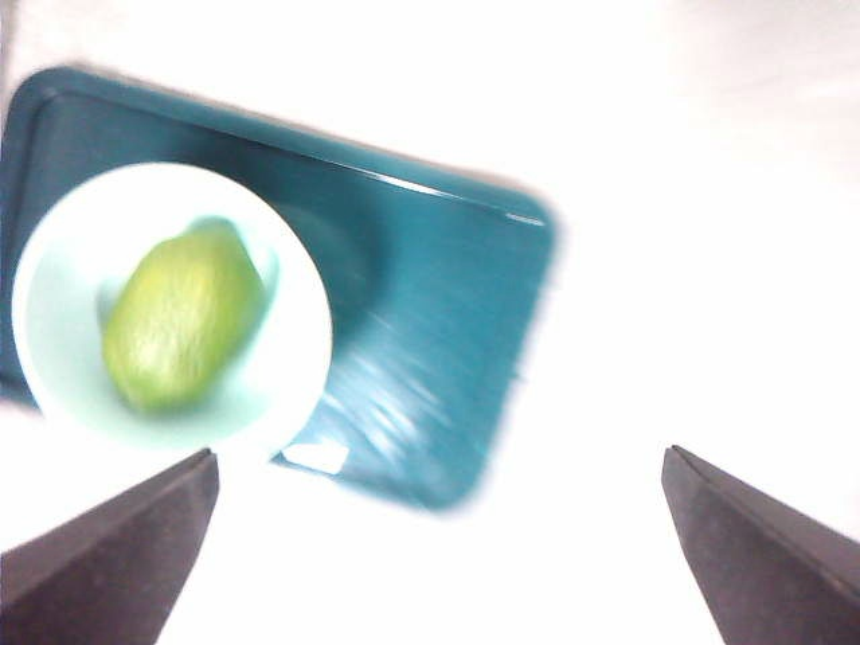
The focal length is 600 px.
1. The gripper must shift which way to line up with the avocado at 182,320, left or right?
left
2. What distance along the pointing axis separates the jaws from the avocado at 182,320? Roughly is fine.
approximately 11cm
